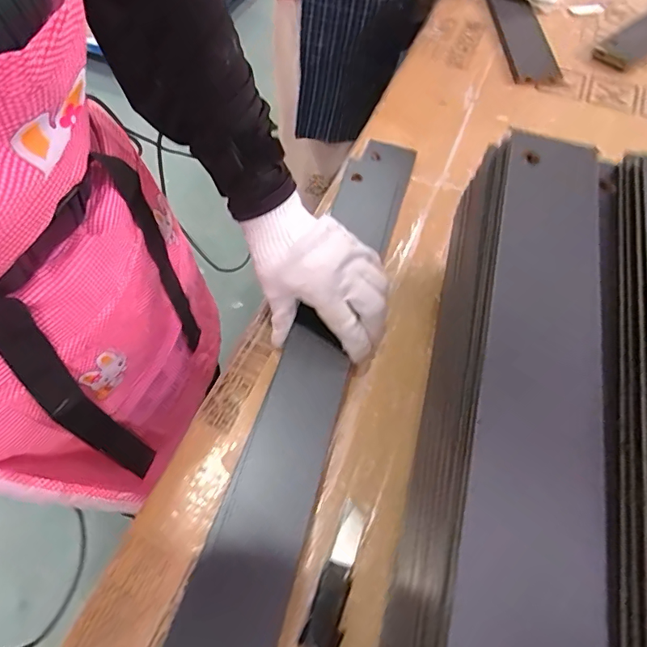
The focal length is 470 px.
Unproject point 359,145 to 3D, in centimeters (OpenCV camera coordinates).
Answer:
(4.7, -23.8, 61.6)

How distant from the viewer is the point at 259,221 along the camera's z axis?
1.275 feet

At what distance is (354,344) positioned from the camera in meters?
0.421

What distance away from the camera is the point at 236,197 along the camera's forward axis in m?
0.387

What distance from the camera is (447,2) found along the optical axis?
75.0cm

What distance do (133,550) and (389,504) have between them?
20.1 centimetres

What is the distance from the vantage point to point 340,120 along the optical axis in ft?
3.403

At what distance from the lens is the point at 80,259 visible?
12.46 inches

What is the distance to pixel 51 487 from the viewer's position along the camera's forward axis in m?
0.392

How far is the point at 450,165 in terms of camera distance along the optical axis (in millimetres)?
580

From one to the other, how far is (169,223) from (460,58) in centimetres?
49.7

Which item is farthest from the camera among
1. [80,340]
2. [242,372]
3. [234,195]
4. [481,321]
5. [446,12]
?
[446,12]

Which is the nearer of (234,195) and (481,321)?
(481,321)

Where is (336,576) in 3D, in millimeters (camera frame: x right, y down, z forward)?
(8, 185, 369)

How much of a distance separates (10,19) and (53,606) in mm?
1134

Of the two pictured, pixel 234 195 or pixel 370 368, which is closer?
pixel 234 195

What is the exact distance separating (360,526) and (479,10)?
0.762m

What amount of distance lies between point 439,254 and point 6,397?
419mm

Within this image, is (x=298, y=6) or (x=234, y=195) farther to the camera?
(x=298, y=6)

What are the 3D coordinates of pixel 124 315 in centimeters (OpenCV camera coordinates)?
(-16.8, -0.8, 38.2)

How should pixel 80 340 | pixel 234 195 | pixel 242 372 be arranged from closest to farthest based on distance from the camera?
pixel 80 340
pixel 234 195
pixel 242 372

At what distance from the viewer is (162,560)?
35.8cm

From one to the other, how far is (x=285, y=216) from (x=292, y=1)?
661 millimetres
